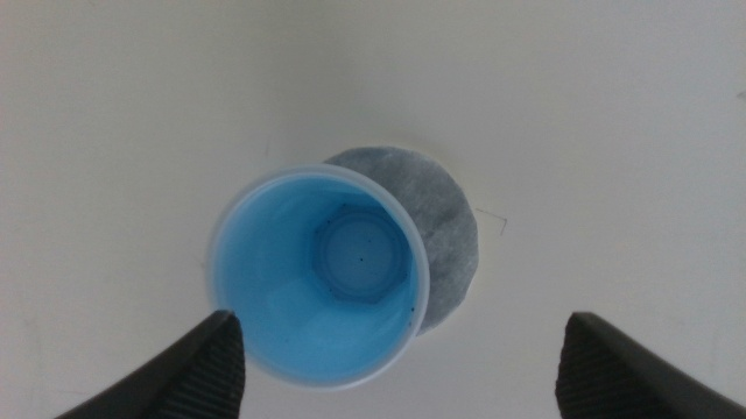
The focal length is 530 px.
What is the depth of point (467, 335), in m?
0.253
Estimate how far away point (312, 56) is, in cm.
24.7
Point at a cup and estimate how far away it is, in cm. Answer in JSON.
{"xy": [317, 276], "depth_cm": 24.3}
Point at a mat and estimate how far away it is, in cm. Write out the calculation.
Location: (444, 233)
Endpoints: (378, 147), (462, 300)
Apparent size = √((462 - 378)² + (300 - 147)²) = 175 px
Physical size ≈ 8.3 cm
Depth = focal length · physical size / apparent size = 530 · 8.3 / 175 = 25.1 cm
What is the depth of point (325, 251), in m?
0.246
